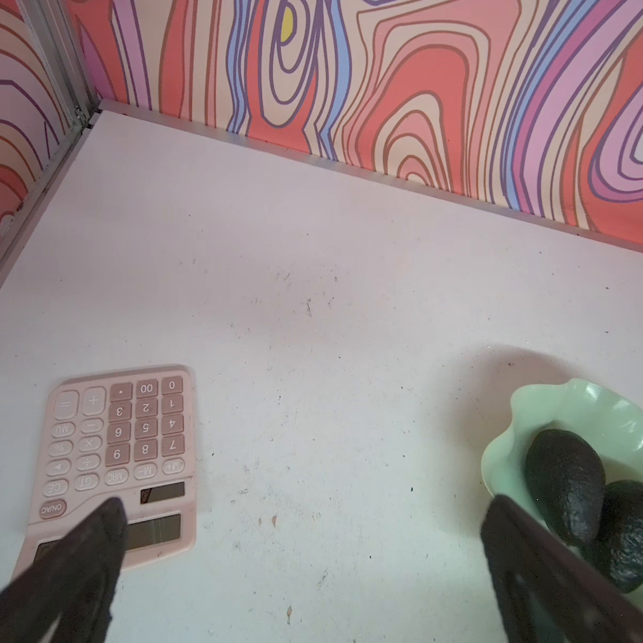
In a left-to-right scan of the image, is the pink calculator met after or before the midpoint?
Before.
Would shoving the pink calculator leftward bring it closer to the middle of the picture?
No.
